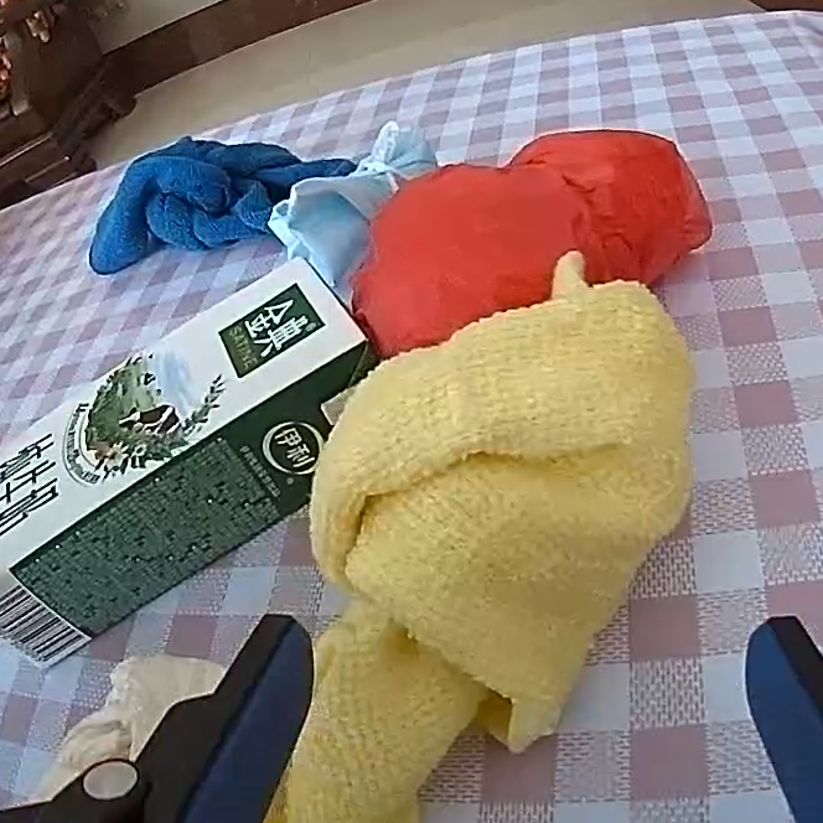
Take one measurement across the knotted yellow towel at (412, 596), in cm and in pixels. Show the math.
Physical size ≈ 5.4 cm
Edges: (312, 536), (569, 691)
Apparent size = √((569 − 312)² + (691 − 536)²) = 300 px
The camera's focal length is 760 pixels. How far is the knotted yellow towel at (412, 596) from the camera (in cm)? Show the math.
Depth = focal length × physical size / apparent size = 760 × 5.4 / 300 = 13.7 cm
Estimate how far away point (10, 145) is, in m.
1.609
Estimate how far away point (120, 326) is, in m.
0.288
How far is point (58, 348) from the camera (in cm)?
29.3
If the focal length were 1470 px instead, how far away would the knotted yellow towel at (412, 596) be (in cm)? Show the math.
Depth = focal length × physical size / apparent size = 1470 × 5.4 / 300 = 26.5 cm
